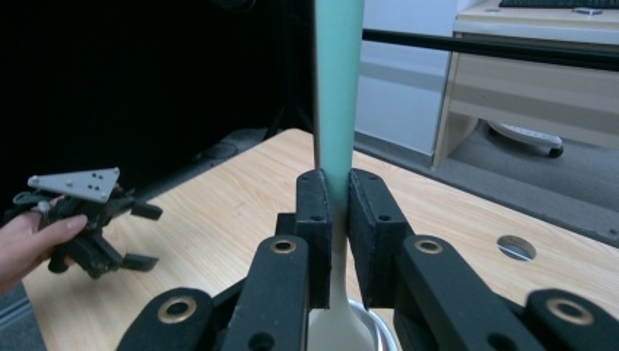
**Question:** Less than 8 inches between the lens and the handle @ x=339, y=88? (yes/no)
**Answer:** Yes.

**Question:** Pixel x=224, y=133 is how far from the camera in inches?
**Answer:** Approximately 74.9 inches.

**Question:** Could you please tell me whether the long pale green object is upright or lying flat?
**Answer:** It is upright.

**Question:** camera to pixel x=323, y=278 distance pls
Give it in inches.
**Answer:** Approximately 3.2 inches.

**Question:** How long would a straight line from pixel x=505, y=75 to the handle @ x=339, y=88 be in inches?
**Answer:** Approximately 60.1 inches.

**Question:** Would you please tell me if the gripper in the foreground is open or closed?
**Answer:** The gripper is closed around the pale green and whitish object.

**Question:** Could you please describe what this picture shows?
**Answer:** A black gripper holds a long pale green and whitish object above a light wooden table, while a hand at the left holds another black device with a metal plate.

